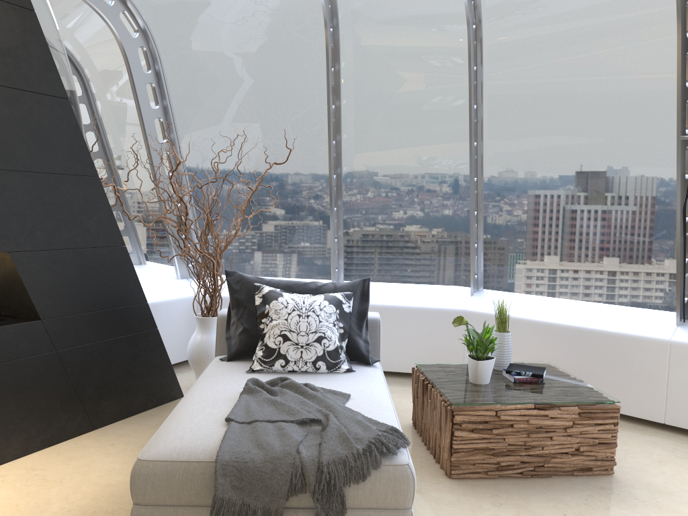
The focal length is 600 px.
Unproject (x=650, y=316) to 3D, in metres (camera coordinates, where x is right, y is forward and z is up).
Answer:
(2.22, 4.32, -0.42)

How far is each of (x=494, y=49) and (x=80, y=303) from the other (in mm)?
3517

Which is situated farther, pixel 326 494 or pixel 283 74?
pixel 283 74

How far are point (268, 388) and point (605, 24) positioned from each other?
331 cm

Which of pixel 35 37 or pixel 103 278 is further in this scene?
pixel 103 278

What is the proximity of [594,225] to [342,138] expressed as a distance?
2178 mm

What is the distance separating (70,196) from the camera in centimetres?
351

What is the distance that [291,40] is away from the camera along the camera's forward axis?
4.93 metres

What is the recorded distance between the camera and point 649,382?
407cm

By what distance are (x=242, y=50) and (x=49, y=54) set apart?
6.46 ft

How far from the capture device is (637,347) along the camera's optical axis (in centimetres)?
411

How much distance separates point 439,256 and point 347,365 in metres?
2.11

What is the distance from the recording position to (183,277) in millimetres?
5661

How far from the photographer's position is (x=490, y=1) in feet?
14.5

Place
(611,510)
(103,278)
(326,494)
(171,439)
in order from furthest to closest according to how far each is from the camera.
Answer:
(103,278)
(611,510)
(171,439)
(326,494)

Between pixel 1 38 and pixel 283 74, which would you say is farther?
pixel 283 74

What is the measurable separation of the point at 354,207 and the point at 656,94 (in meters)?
2.52

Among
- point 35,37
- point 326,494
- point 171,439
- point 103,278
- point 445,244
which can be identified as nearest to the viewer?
point 326,494

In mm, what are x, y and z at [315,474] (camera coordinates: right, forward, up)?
(-112, 2345, -853)

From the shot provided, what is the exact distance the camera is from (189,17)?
194 inches

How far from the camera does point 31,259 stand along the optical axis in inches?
131

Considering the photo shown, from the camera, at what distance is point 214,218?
565 cm

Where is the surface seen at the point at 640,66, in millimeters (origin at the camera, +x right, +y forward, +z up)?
(2009, 4036, 1295)
